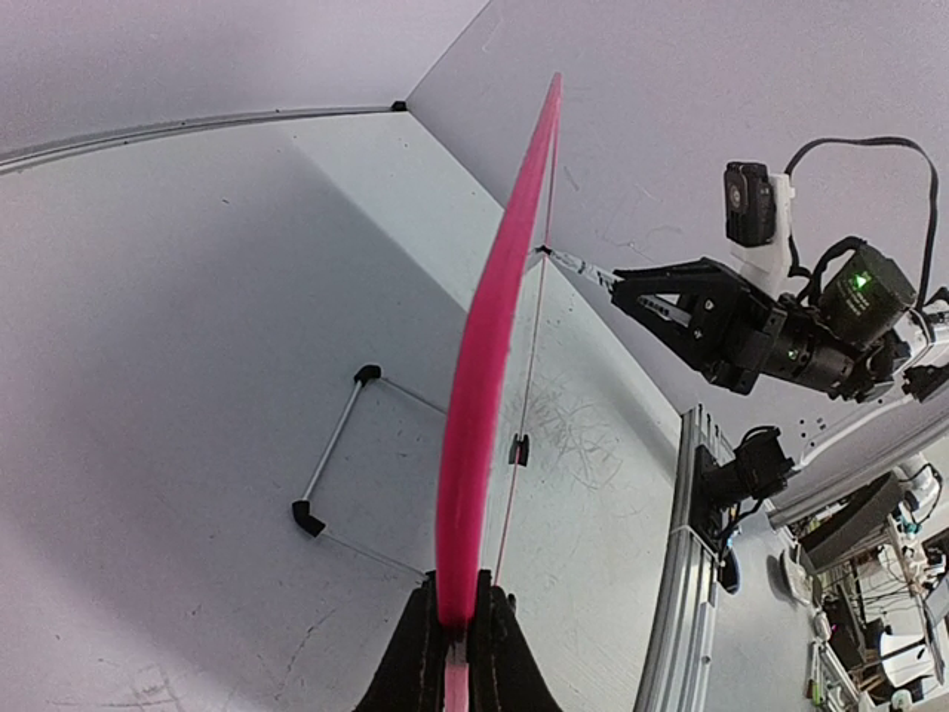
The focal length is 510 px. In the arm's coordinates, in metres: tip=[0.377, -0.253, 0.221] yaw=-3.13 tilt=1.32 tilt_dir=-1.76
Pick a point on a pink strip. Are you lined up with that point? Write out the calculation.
Pink strip: at (466, 451)
Where the gripper would land if lowered straight down: (220, 673)
Gap right in the image ~ -0.027 m, ignoring height (the point only appears right of the landing spot because of the viewpoint)
Gap up in the image ~ 0.007 m
Image right, in the arm's axes = (cos(yaw), sin(yaw)) = (cos(-3.13), sin(-3.13)) = (-1.000, -0.012)
Image up, in the arm's axes = (-sin(yaw), cos(yaw)) = (0.012, -1.000)
Move = gap right * image right + gap up * image up = -0.027 * (-1.000, -0.012) + 0.007 * (0.012, -1.000) = (0.027, -0.007) m
Target = tip + move = (0.377, -0.253) + (0.027, -0.007) = (0.404, -0.260) m
Distance to move = sqrt(0.027**2 + (-0.007)**2) = 0.028 m
Lined up (within 0.02 m)? 0.028 >= 0.02, so no
